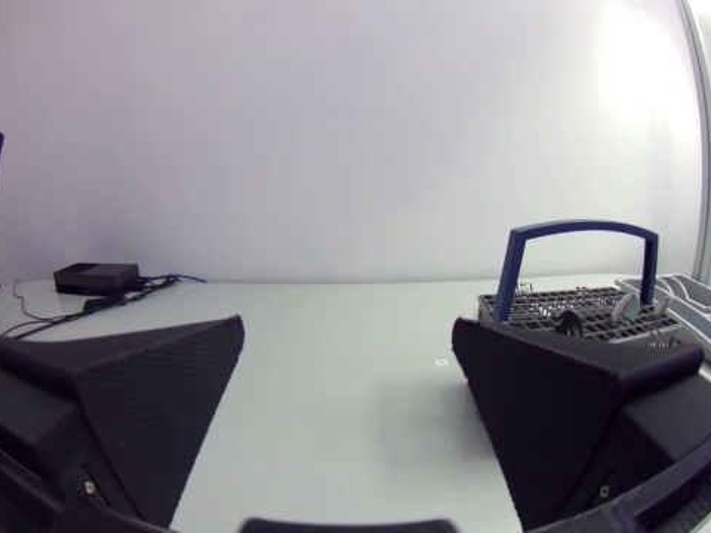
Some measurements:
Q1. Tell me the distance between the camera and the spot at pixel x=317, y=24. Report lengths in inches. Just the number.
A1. 25.3

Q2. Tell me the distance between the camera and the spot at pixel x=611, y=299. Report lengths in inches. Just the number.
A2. 13.0

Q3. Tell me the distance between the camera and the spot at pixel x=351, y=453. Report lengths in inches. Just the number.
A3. 11.3

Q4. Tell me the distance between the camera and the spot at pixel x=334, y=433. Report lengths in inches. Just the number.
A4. 12.5

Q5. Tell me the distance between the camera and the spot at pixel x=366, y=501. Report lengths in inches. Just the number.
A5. 9.1

